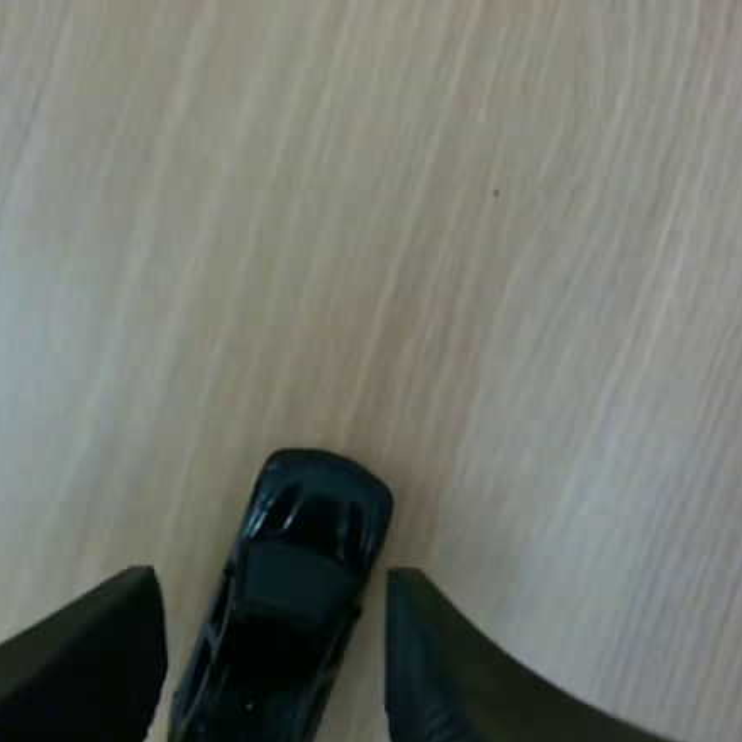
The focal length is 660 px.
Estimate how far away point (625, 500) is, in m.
0.142
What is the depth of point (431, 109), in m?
0.139
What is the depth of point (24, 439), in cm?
14.0
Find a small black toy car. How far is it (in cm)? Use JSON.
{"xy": [283, 612], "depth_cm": 12.0}
